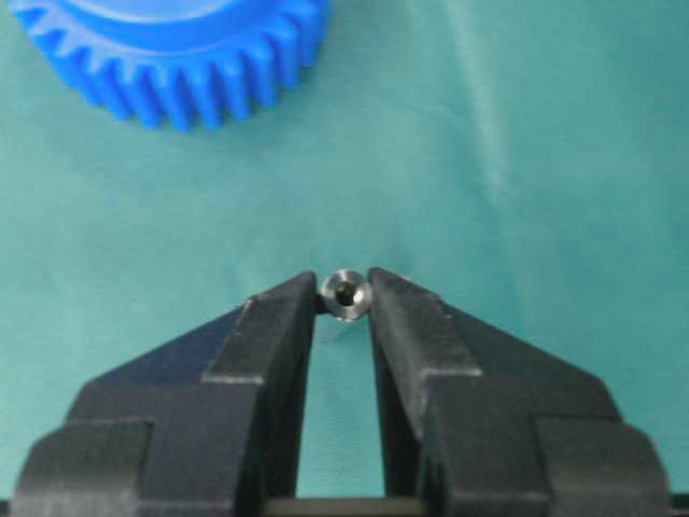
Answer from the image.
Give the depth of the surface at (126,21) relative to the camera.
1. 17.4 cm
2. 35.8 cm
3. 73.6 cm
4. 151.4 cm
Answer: 1.
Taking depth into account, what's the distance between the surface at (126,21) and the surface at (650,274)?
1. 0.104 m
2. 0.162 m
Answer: 2.
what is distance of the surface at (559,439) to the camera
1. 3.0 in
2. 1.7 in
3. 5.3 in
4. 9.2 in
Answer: 1.
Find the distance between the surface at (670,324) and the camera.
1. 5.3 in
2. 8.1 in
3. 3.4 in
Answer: 2.
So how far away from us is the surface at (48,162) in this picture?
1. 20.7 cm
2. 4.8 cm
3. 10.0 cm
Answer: 1.
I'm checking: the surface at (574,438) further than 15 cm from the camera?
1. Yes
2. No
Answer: 2.
